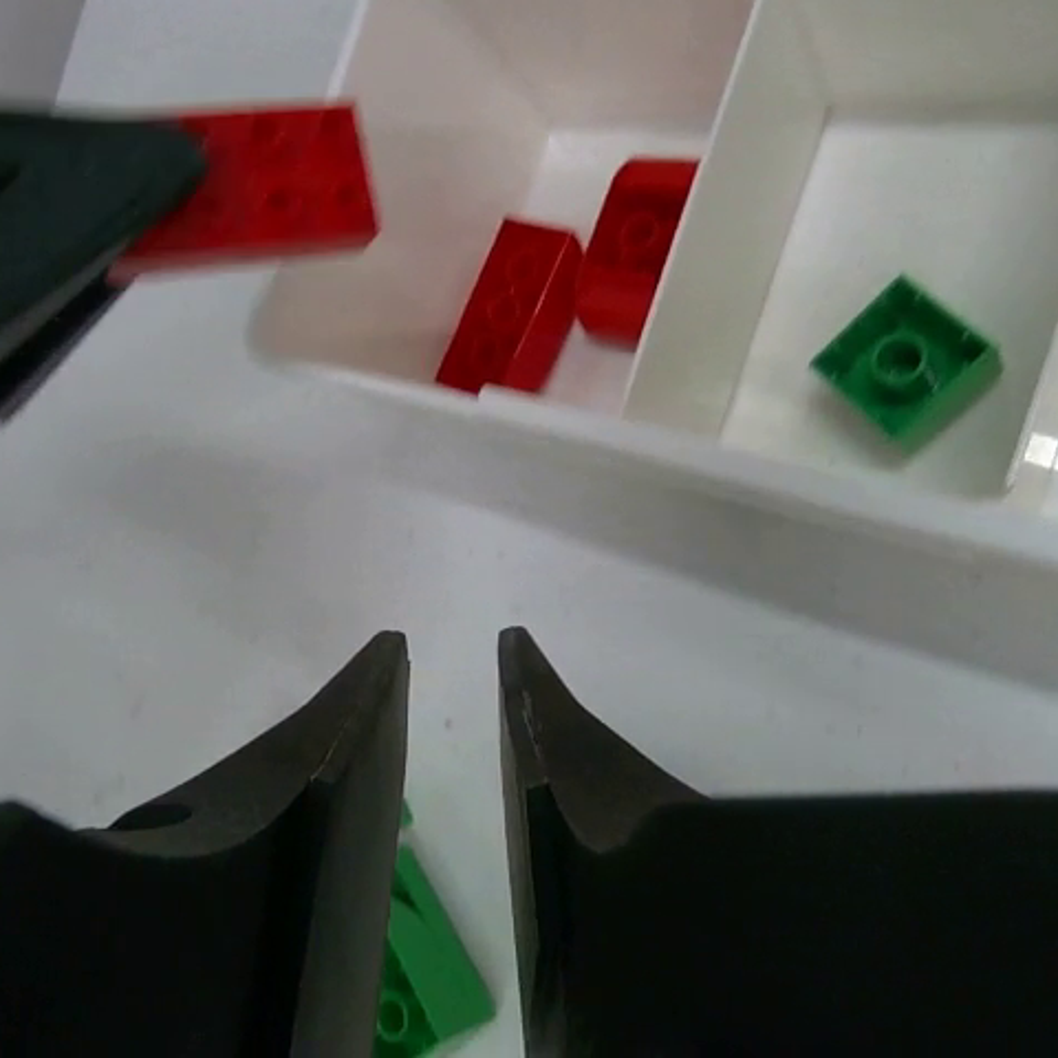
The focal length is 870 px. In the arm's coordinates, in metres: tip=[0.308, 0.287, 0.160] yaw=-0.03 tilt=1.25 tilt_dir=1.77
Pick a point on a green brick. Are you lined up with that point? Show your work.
Green brick: pixel (911, 364)
Where the gripper would land if lowered vertically: (730, 711)
Error right in the picture ~ 0.066 m
Error up in the picture ~ 0.083 m
Picture right, in the arm's axes = (cos(yaw), sin(yaw)) = (cos(-0.03), sin(-0.03)) = (1.000, -0.030)
Picture up, in the arm's axes = (-sin(yaw), cos(yaw)) = (0.030, 1.000)
Move = error right * picture right + error up * picture up = 0.066 * (1.000, -0.030) + 0.083 * (0.030, 1.000) = (0.068, 0.081) m
Goal = tip + move = (0.308, 0.287) + (0.068, 0.081) = (0.376, 0.368) m
Distance to move = sqrt(0.068**2 + 0.081**2) = 0.106 m
Lined up (within 0.02 m)? 0.106 >= 0.02, so no
